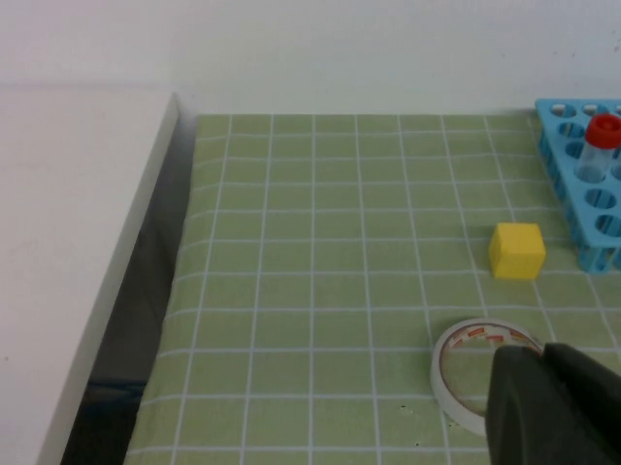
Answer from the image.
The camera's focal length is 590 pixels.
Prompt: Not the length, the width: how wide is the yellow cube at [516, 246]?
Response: Around 5.0 cm

